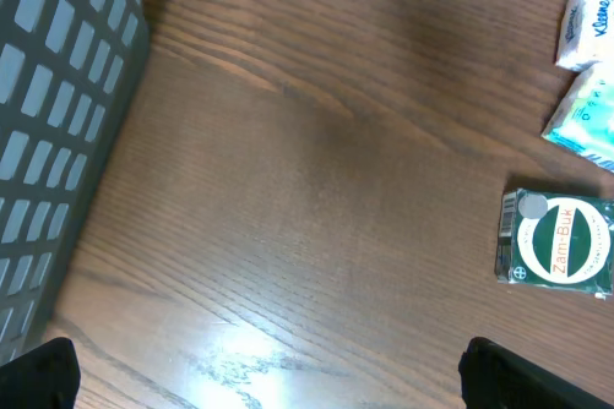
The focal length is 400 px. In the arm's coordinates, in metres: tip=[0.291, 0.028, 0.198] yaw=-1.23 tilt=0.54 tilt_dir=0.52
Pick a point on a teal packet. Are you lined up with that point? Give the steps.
Teal packet: pixel (601, 126)
Spot straight below the gripper: (292, 287)
Offset right in the image ≈ 0.198 m
Offset up in the image ≈ 0.109 m
Image right, in the arm's axes = (cos(yaw), sin(yaw)) = (cos(-1.23), sin(-1.23)) = (0.334, -0.942)
Image up, in the arm's axes = (-sin(yaw), cos(yaw)) = (0.942, 0.334)
Move = offset right × image right + offset up × image up = 0.198 × (0.334, -0.942) + 0.109 × (0.942, 0.334) = (0.169, -0.150) m
Goal = tip + move = (0.291, 0.028) + (0.169, -0.150) = (0.460, -0.122) m
Length of the move = √(0.169² + (-0.150)²) = 0.226 m
Lined up (within 0.02 m)? 0.226 ≥ 0.02, so no
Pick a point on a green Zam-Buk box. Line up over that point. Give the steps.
Green Zam-Buk box: pixel (558, 227)
Spot straight below the gripper: (292, 287)
Offset right in the image ≈ 0.174 m
Offset up in the image ≈ 0.044 m
Image right, in the arm's axes = (cos(yaw), sin(yaw)) = (cos(-1.23), sin(-1.23)) = (0.334, -0.942)
Image up, in the arm's axes = (-sin(yaw), cos(yaw)) = (0.942, 0.334)
Move = offset right × image right + offset up × image up = 0.174 × (0.334, -0.942) + 0.044 × (0.942, 0.334) = (0.100, -0.149) m
Goal = tip + move = (0.291, 0.028) + (0.100, -0.149) = (0.391, -0.121) m
Length of the move = √(0.100² + (-0.149)²) = 0.179 m
Already lined up (within 0.02 m)? 0.179 ≥ 0.02, so no
